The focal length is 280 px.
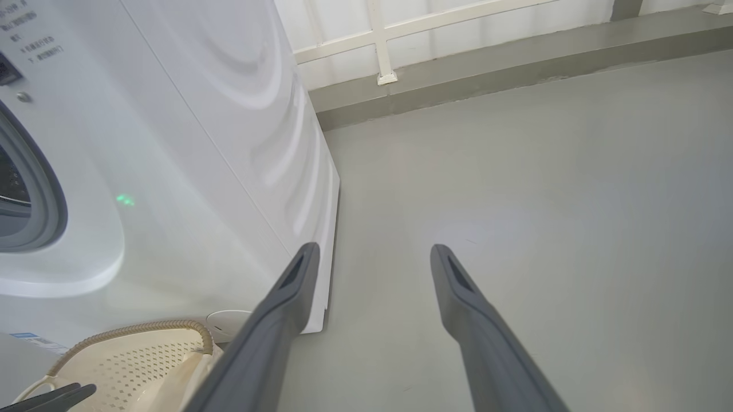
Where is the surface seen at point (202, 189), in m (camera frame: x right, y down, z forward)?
(-0.147, -0.015, 0.246)

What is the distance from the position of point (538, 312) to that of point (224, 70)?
49.4cm

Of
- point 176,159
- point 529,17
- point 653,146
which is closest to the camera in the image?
point 176,159

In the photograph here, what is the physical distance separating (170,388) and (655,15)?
1.52 m

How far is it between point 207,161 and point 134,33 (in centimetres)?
10.8

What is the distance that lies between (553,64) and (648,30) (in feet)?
0.97

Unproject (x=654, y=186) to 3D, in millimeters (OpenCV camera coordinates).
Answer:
(489, -35, 457)

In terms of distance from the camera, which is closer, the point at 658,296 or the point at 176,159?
the point at 176,159

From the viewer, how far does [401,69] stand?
3.425ft

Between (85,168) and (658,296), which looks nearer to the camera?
(85,168)

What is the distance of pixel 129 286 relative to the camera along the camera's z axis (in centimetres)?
34.4

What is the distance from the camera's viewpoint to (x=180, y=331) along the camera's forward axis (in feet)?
1.26

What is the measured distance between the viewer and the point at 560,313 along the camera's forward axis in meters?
0.36

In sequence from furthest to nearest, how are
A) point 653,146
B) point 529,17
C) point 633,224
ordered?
1. point 529,17
2. point 653,146
3. point 633,224

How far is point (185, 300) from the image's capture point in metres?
0.37

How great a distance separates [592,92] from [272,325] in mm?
944

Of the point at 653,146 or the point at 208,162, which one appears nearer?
the point at 208,162

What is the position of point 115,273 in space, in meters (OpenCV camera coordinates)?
(-0.306, 0.082, 0.327)

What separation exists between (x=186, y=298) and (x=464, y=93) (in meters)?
0.89

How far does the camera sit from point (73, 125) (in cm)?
19.8

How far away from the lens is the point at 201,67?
264 millimetres

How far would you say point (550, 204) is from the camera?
49.6 cm

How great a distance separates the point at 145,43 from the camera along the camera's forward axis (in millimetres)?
205
